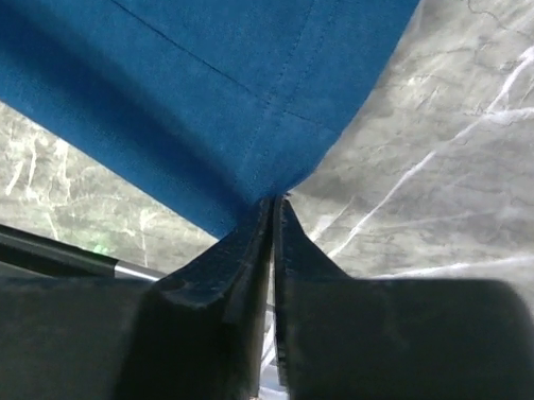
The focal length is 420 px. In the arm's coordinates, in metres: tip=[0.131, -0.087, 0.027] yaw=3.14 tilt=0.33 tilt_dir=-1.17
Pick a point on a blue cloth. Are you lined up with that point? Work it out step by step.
Blue cloth: at (202, 44)
Going straight down, the gripper lands at: (279, 180)
Error right in the image: about -0.026 m
Error up in the image: about 0.053 m
Image right, in the arm's axes = (cos(yaw), sin(yaw)) = (cos(3.14), sin(3.14)) = (-1.000, 0.002)
Image up, in the arm's axes = (-sin(yaw), cos(yaw)) = (-0.002, -1.000)
Move = error right * image right + error up * image up = -0.026 * (-1.000, 0.002) + 0.053 * (-0.002, -1.000) = (0.026, -0.053) m
New position = tip + move = (0.131, -0.087) + (0.026, -0.053) = (0.157, -0.140) m
Distance to move = sqrt(0.026^2 + (-0.053)^2) = 0.059 m
Lined up (within 0.02 m)? 0.059 >= 0.02, so no
